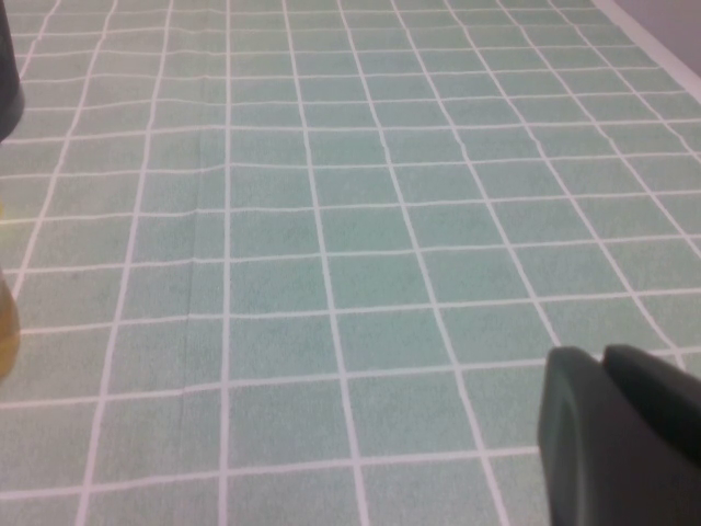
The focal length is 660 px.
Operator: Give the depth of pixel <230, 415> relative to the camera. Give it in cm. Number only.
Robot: 26.2
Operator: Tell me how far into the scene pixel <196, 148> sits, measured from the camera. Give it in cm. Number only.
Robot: 40.0
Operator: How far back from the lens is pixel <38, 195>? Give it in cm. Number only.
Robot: 35.6
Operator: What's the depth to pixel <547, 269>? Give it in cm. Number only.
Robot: 34.3
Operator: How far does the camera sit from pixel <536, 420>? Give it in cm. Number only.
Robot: 27.2
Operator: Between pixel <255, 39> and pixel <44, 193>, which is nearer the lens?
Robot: pixel <44, 193>
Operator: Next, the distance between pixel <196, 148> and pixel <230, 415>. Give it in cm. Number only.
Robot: 19.6
